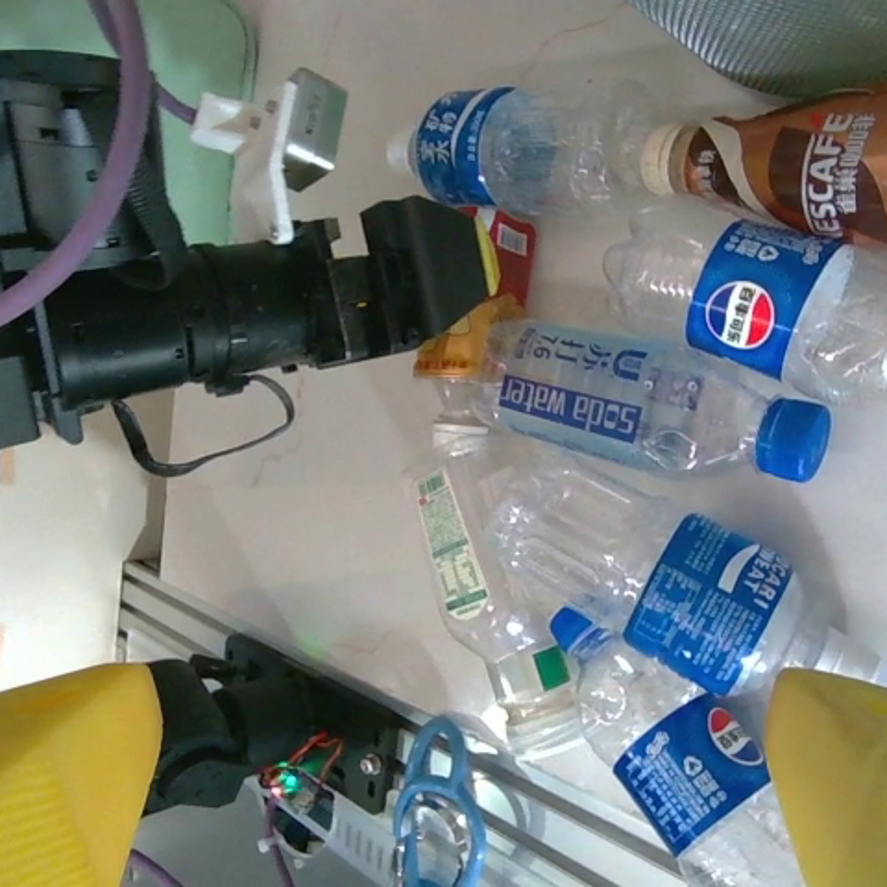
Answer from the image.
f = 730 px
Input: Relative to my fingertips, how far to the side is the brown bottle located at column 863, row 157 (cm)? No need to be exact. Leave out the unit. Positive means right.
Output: 14
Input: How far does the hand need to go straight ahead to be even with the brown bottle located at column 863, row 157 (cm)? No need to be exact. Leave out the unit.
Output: 20
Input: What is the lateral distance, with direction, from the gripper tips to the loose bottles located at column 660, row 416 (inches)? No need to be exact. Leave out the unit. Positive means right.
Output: 3
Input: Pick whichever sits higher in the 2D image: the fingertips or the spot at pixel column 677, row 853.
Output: the fingertips
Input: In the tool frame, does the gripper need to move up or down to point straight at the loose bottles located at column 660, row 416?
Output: down
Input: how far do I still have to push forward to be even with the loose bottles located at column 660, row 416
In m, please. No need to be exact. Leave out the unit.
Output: 0.21
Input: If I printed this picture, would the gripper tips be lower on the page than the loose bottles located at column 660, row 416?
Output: yes
